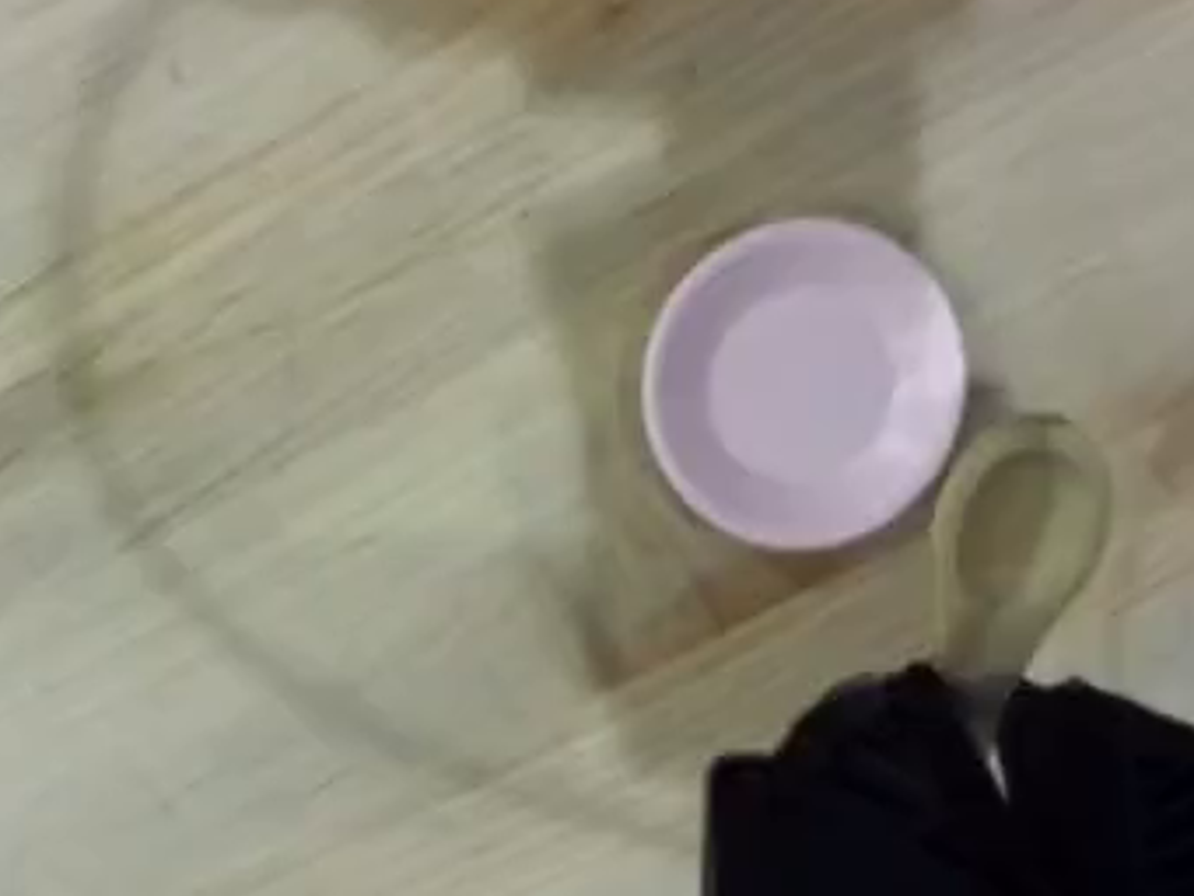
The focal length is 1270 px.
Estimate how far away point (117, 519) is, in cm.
31.8
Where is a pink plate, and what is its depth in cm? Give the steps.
Position in the image: (810, 362)
Endpoints: (805, 222), (805, 547)
Size in pixels = 547 - 222 = 325 px
Real size ~ 7.8 cm
Depth = focal length * real size / size in pixels = 1270 * 7.8 / 325 = 30.5 cm
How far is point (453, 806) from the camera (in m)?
0.35
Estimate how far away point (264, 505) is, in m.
0.32
